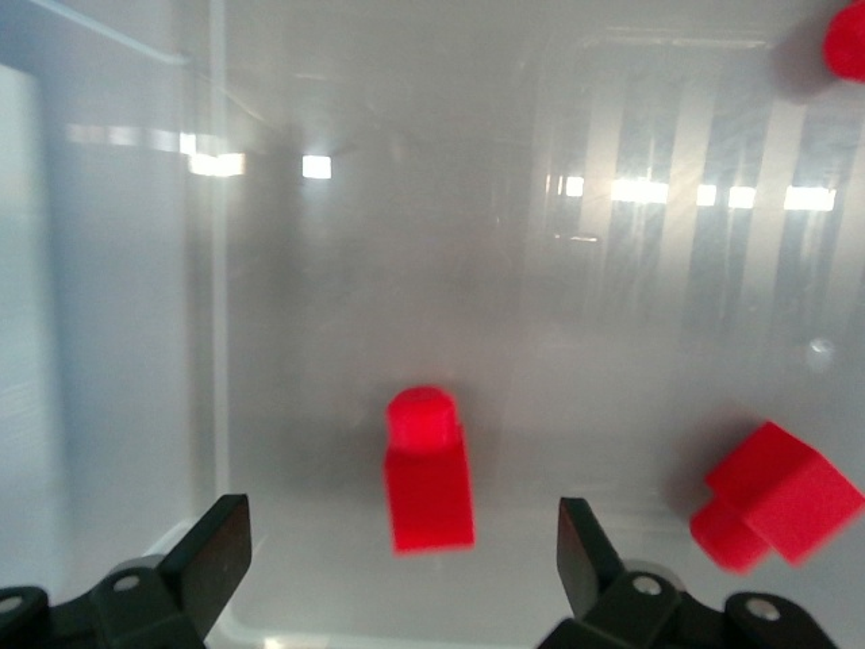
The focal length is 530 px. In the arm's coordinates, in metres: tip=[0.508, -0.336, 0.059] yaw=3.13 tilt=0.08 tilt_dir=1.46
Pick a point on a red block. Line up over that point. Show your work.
Red block: pixel (430, 473)
Spot straight below the gripper: (407, 497)
Offset right in the image ≈ 0.009 m
Offset up in the image ≈ 0.008 m
Image right, in the arm's axes = (cos(yaw), sin(yaw)) = (cos(3.13), sin(3.13)) = (-1.000, 0.012)
Image up, in the arm's axes = (-sin(yaw), cos(yaw)) = (-0.012, -1.000)
Move = offset right · image right + offset up · image up = 0.009 · (-1.000, 0.012) + 0.008 · (-0.012, -1.000) = (-0.009, -0.008) m
New position = tip + move = (0.508, -0.336) + (-0.009, -0.008) = (0.499, -0.344) m
Length of the move = √((-0.009)² + (-0.008)²) = 0.012 m
Lined up already (within 0.02 m)? 0.012 < 0.02, so yes
